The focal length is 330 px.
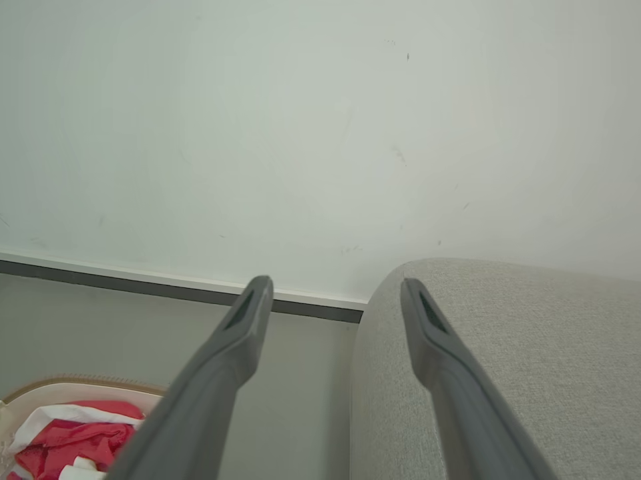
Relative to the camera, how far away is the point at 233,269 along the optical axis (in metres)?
0.785

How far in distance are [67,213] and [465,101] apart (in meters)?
0.872

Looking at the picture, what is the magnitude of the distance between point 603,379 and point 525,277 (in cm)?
16.8

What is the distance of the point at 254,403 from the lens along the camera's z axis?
1.952 feet

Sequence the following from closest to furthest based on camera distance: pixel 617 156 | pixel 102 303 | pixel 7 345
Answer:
1. pixel 617 156
2. pixel 7 345
3. pixel 102 303

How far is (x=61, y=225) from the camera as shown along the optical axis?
776mm

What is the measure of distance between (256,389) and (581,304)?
1.823 feet

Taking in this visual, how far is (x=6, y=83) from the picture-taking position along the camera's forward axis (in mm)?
646

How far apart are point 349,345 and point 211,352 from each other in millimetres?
714

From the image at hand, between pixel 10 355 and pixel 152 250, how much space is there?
0.336 m

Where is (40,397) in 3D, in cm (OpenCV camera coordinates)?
(-38.1, 21.2, 42.8)

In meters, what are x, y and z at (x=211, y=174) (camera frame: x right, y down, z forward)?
(-0.222, -0.133, 0.688)

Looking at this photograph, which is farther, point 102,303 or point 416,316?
point 102,303

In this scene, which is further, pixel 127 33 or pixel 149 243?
pixel 149 243

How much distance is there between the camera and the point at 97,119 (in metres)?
0.663

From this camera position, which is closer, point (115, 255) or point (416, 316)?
point (416, 316)

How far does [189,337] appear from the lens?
725 millimetres

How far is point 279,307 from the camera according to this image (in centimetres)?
81.7

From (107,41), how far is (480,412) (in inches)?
30.68

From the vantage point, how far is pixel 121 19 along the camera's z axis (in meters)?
0.584

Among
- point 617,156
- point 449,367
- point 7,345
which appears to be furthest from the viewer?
point 7,345

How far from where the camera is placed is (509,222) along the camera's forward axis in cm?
66.3

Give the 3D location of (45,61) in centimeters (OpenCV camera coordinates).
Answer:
(-50.9, -33.0, 62.4)
